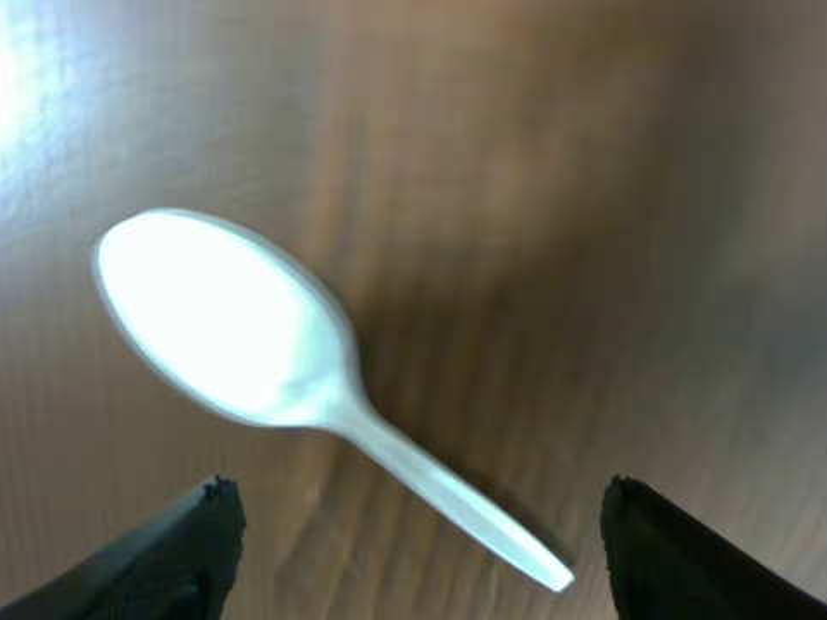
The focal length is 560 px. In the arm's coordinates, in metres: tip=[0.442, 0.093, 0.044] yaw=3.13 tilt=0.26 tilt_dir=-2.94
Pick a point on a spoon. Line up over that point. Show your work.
Spoon: at (230, 317)
Spot straight below the gripper: (360, 362)
Error right in the image ≈ -0.030 m
Error up in the image ≈ 0.016 m
Image right, in the arm's axes = (cos(yaw), sin(yaw)) = (cos(3.13), sin(3.13)) = (-1.000, 0.012)
Image up, in the arm's axes = (-sin(yaw), cos(yaw)) = (-0.012, -1.000)
Move = error right × image right + error up × image up = -0.030 × (-1.000, 0.012) + 0.016 × (-0.012, -1.000) = (0.030, -0.016) m
Goal = tip + move = (0.442, 0.093) + (0.030, -0.016) = (0.472, 0.077) m
Distance to move = √(0.030² + (-0.016)²) = 0.034 m
Lined up to begin with (within 0.02 m)? 0.034 ≥ 0.02, so no
